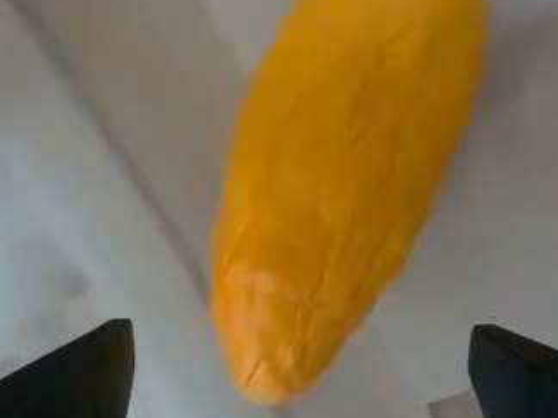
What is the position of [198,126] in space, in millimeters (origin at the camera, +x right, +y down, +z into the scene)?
(-24, -25, 168)

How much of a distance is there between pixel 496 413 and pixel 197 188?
109mm

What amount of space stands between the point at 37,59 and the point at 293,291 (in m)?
0.112

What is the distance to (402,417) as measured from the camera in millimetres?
185

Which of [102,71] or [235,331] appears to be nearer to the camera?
[235,331]

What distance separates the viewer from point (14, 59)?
173mm

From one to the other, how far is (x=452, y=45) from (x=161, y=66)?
0.288ft

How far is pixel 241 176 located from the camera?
12.5 centimetres

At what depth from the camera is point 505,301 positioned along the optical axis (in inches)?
6.59

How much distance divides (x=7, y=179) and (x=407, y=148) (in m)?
0.138

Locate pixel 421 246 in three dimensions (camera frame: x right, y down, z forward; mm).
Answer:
(42, 11, 167)

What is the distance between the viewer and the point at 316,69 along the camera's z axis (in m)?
0.113

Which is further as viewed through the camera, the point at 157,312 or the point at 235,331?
the point at 157,312

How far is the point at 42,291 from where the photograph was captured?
19.7 centimetres

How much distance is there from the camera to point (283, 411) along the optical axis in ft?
0.635

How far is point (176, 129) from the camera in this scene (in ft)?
0.558

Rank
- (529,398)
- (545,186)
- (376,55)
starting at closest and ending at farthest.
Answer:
(529,398) < (376,55) < (545,186)

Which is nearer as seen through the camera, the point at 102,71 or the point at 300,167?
the point at 300,167

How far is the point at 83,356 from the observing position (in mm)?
84

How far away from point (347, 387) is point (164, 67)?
118 millimetres

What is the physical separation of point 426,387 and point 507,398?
91 millimetres

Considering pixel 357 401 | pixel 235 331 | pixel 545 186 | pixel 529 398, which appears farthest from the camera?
pixel 357 401

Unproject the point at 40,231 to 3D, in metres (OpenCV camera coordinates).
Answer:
(-0.083, 0.008, 0.190)
